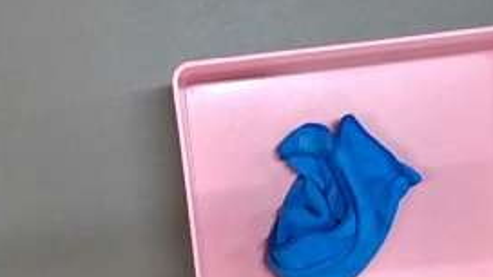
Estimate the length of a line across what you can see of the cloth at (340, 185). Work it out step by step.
Physical size ≈ 14.3 cm
Edges: (270, 265), (378, 142)
Size in the image = √((378 − 270)² + (265 − 142)²) = 164 px
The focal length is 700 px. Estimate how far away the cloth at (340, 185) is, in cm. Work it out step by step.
Depth = focal length × physical size / size in the image = 700 × 14.3 / 164 = 61.0 cm
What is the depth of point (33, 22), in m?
0.619
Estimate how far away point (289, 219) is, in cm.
62.7
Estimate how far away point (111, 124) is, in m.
0.630
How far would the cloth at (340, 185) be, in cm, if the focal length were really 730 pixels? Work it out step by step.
Depth = focal length × physical size / size in the image = 730 × 14.3 / 164 = 63.7 cm
